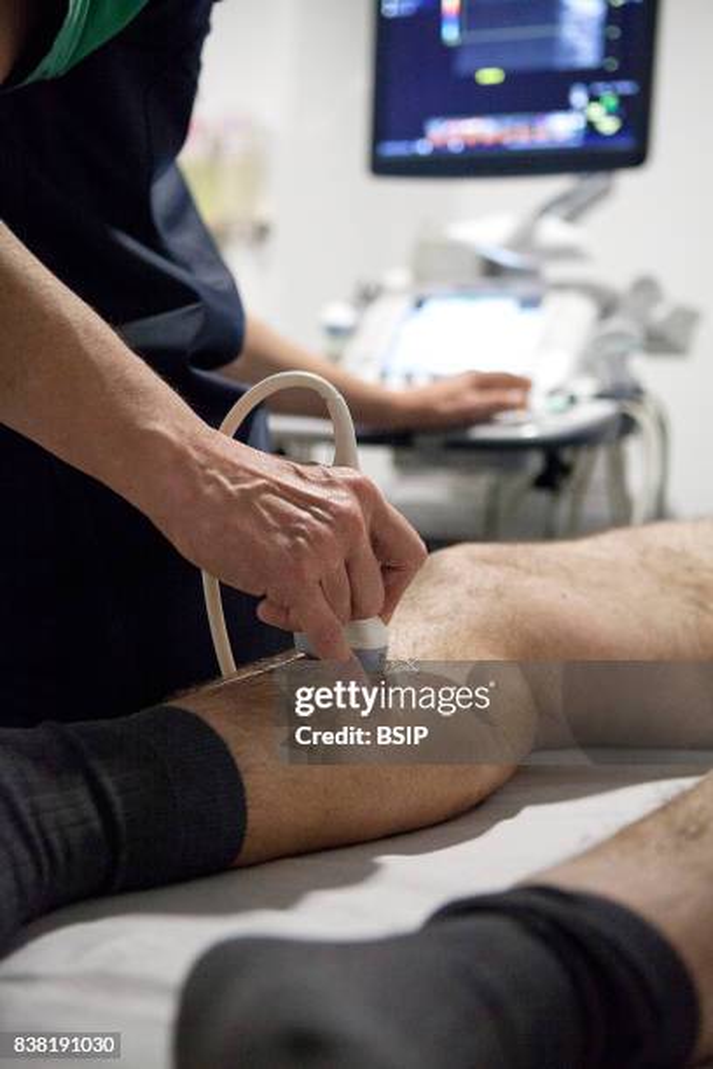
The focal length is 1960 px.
[request] Need depth of the monitor stand from the camera. Roughly is fine.
[reply] Looks like 247 cm.
[request] Measure how far the monitor stand located at (533, 224) and pixel (643, 586) are from each other. Roughly is fine.
[reply] Just about 116 cm.
[request] please estimate depth for pixel (684, 180)
Roughly is fine.
[reply] 296 cm, roughly.
[request] How far off is pixel (643, 586) from whoever took this picture? Roughly is fine.
[reply] About 139 cm.
[request] What's the camera depth reading for pixel (560, 102)? Roughly is fine.
[reply] 234 cm.
[request] What distance is pixel (6, 145) from the camera at? Roughly is fine.
[reply] Roughly 139 cm from the viewpoint.
